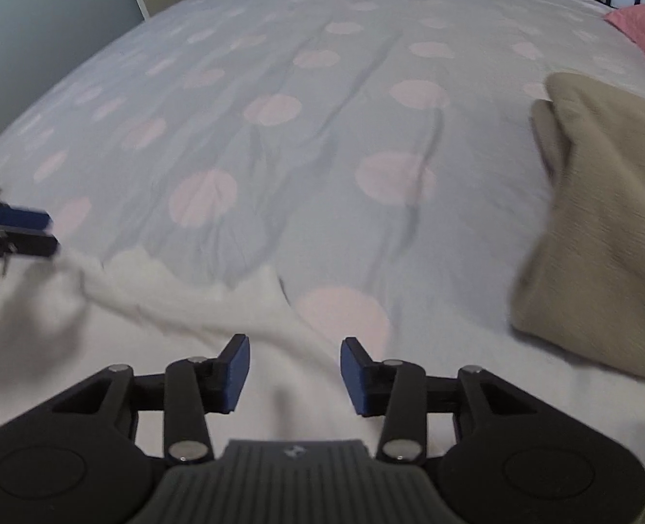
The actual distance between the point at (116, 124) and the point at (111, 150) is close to 0.083 metres.
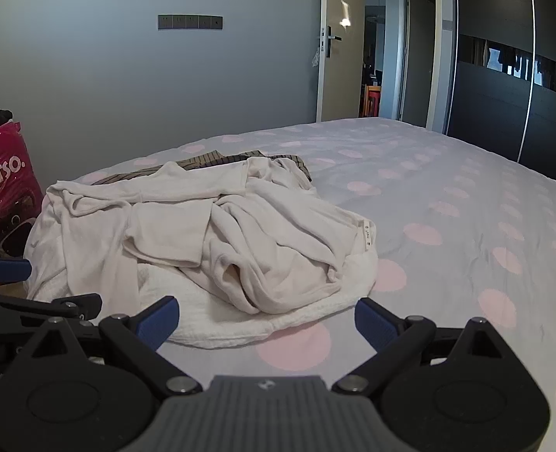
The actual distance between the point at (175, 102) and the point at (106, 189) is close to 1.365 metres.
